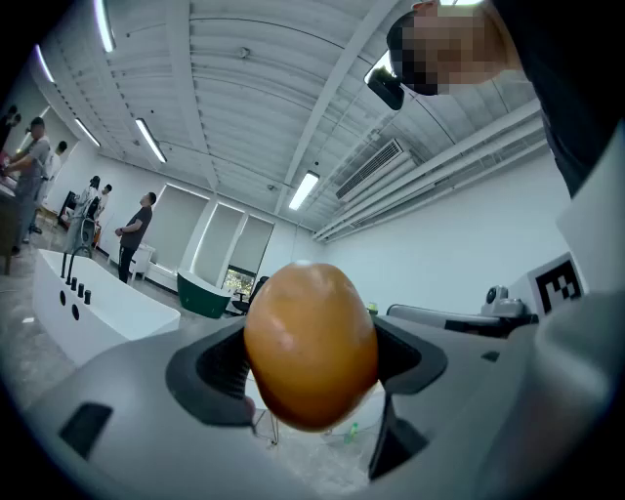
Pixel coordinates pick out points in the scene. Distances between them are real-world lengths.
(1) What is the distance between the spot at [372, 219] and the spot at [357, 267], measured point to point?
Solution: 0.896 m
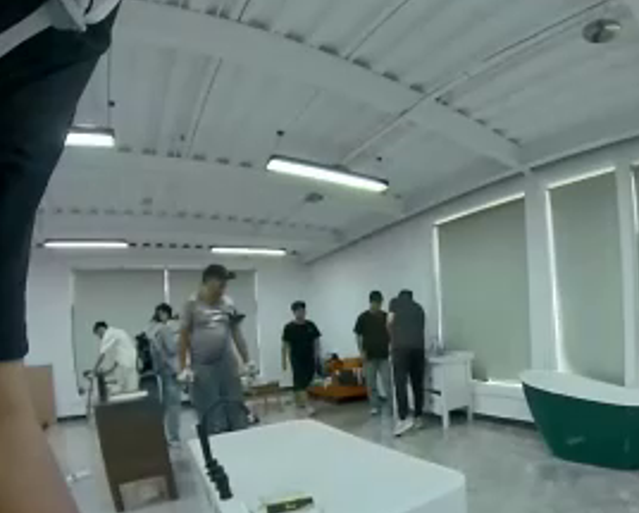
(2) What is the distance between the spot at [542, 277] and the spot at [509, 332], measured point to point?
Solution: 0.723 m
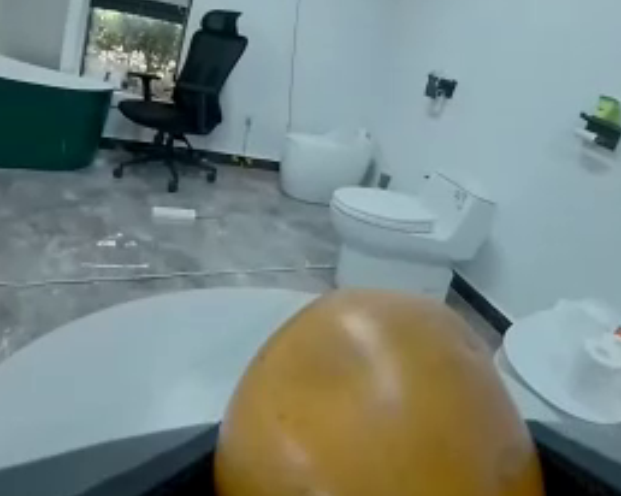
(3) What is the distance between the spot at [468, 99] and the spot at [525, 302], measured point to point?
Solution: 1.203 m
